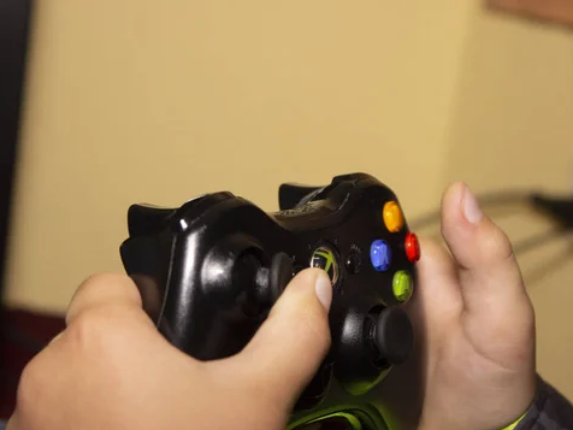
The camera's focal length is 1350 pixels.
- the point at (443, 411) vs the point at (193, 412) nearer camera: The point at (193, 412)
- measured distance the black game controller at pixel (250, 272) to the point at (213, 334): 0.9 inches
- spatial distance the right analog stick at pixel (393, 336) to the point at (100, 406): 3.8 inches
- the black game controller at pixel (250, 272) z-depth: 15.6 inches
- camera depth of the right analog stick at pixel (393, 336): 16.6 inches
